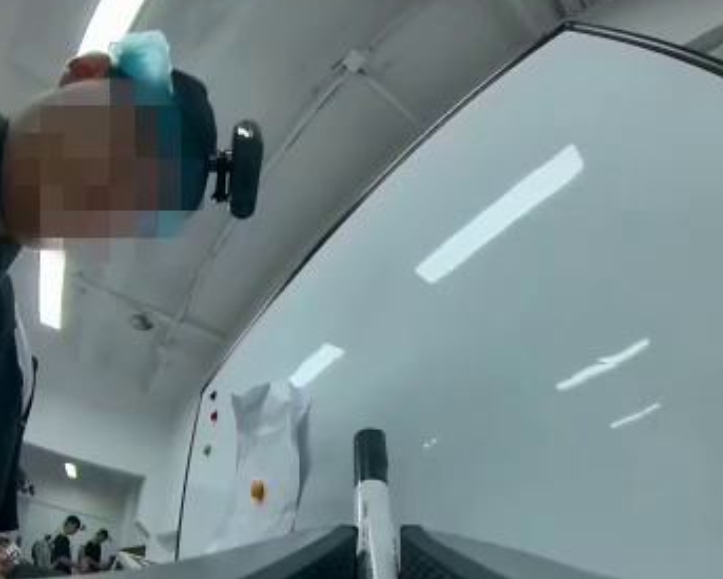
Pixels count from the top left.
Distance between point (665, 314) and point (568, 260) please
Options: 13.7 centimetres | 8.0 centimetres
8.0 centimetres

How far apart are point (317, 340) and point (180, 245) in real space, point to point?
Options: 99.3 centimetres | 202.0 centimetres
202.0 centimetres

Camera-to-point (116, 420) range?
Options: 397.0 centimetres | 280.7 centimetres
280.7 centimetres

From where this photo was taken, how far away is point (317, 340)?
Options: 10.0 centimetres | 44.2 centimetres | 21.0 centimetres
44.2 centimetres

